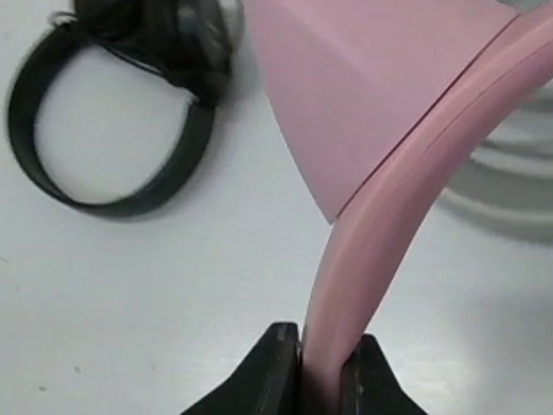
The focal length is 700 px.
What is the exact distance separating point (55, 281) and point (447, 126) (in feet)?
1.271

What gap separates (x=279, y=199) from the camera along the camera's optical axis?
421 millimetres

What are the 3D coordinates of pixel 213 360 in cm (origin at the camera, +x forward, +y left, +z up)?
(40.4, 3.6, -8.9)

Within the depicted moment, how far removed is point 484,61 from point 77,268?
0.382 meters

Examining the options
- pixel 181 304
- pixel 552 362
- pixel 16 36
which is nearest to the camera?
pixel 552 362

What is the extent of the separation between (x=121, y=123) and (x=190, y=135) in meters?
0.075

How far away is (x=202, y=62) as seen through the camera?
1.371ft

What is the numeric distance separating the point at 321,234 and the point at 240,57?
134 millimetres

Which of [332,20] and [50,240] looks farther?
[50,240]

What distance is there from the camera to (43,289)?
455mm

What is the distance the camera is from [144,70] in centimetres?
47.2

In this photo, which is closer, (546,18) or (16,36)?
(546,18)

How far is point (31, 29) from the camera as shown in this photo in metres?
0.527

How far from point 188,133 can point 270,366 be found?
0.316 m

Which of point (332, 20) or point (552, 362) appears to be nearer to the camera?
point (332, 20)

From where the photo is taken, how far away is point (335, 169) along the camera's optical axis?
12.4 cm

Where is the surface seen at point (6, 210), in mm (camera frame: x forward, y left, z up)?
(484, 178, -3)

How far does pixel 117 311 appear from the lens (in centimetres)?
43.4

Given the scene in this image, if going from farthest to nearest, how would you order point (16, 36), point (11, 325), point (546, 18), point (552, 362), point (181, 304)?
point (16, 36) → point (11, 325) → point (181, 304) → point (552, 362) → point (546, 18)

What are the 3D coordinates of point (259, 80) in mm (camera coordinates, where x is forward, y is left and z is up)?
(452, 9, 79)

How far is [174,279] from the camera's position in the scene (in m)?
0.428

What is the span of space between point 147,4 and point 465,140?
0.335 m

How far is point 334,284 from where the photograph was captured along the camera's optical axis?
0.386 ft
